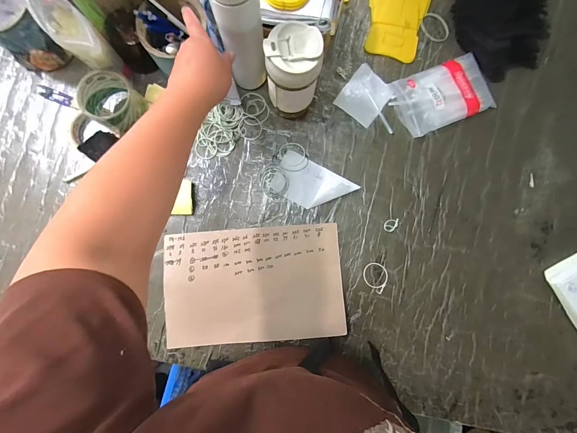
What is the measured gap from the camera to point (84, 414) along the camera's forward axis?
144 millimetres

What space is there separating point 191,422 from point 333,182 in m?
0.395

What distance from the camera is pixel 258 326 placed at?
48.8 centimetres

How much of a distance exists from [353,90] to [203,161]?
31.5cm

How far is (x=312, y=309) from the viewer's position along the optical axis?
1.608 feet

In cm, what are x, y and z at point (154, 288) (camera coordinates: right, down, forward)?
(-24.0, 12.9, 49.0)

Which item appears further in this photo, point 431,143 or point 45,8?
point 431,143

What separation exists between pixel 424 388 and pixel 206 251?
0.465 meters

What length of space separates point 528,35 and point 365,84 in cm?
27.3

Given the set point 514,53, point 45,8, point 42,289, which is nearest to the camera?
point 42,289

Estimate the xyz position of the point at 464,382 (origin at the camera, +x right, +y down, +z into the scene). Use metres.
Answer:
(0.320, 0.301, 0.494)

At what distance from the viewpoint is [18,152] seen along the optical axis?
0.498 m

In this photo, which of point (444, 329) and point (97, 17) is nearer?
point (97, 17)

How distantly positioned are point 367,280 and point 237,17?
452mm

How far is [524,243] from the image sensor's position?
50.8cm

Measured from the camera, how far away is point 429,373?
493mm

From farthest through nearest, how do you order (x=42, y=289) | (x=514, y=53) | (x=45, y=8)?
(x=514, y=53)
(x=45, y=8)
(x=42, y=289)

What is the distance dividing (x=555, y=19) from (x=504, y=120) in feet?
0.746

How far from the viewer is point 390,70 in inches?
20.80

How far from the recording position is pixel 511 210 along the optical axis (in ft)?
1.681

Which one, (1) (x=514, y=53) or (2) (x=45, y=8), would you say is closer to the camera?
(2) (x=45, y=8)

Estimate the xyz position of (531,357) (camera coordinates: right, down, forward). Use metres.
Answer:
(0.440, 0.255, 0.493)

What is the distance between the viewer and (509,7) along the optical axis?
46.3cm
